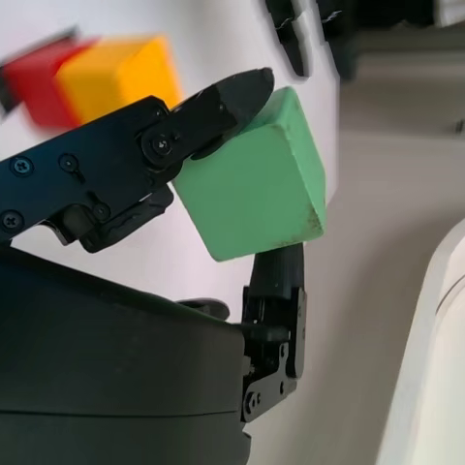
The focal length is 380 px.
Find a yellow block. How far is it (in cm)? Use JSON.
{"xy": [116, 73], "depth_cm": 20.4}
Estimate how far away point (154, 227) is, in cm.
41.8
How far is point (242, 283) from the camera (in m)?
0.644
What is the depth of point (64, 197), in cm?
7.7
